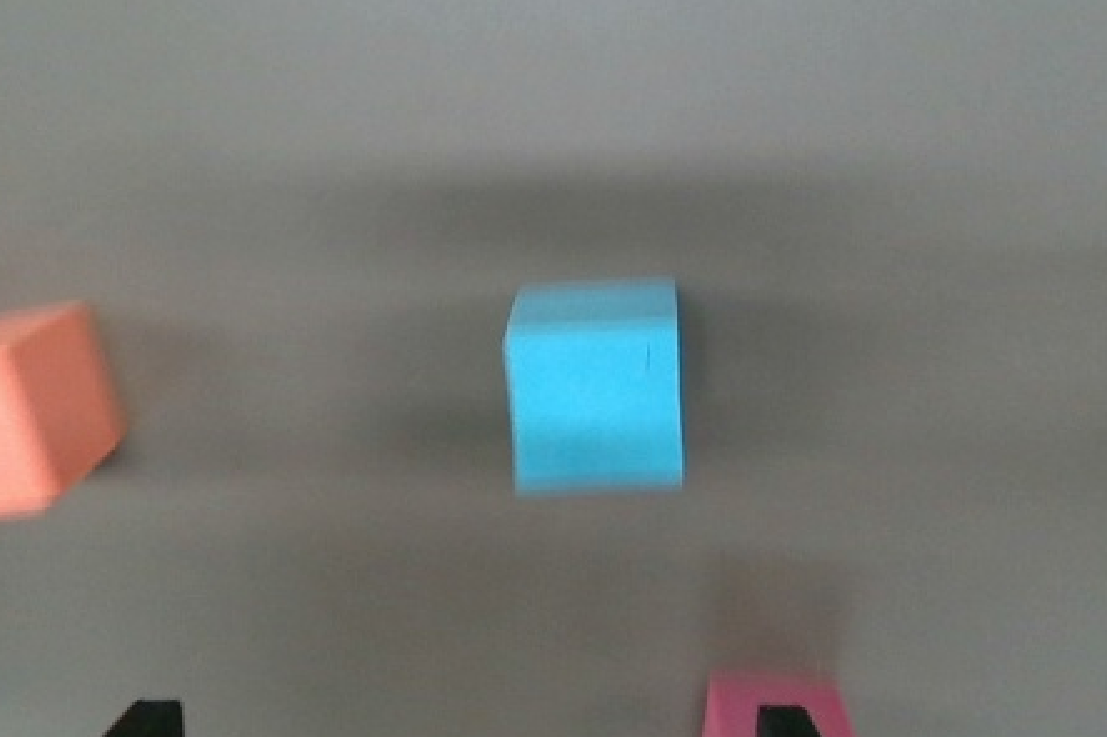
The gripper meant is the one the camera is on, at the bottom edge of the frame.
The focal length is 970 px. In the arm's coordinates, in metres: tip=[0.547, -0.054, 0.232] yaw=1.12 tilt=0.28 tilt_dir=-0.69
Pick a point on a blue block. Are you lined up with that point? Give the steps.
Blue block: at (590, 348)
Going straight down, the gripper lands at: (539, 353)
Error right in the picture ~ 0.018 m
Error up in the picture ~ 0.002 m
Picture right, in the arm's axes = (cos(yaw), sin(yaw)) = (cos(1.12), sin(1.12)) = (0.436, 0.900)
Picture up, in the arm's axes = (-sin(yaw), cos(yaw)) = (-0.900, 0.436)
Move = error right * picture right + error up * picture up = 0.018 * (0.436, 0.900) + 0.002 * (-0.900, 0.436) = (0.006, 0.017) m
Goal = tip + move = (0.547, -0.054) + (0.006, 0.017) = (0.553, -0.037) m
Length of the move = sqrt(0.006**2 + 0.017**2) = 0.018 m
Lined up (within 0.02 m)? 0.018 < 0.02, so yes
